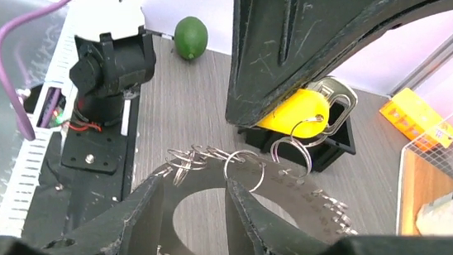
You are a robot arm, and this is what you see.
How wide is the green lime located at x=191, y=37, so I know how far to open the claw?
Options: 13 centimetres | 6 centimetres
6 centimetres
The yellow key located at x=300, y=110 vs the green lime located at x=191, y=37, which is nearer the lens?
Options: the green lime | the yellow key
the yellow key
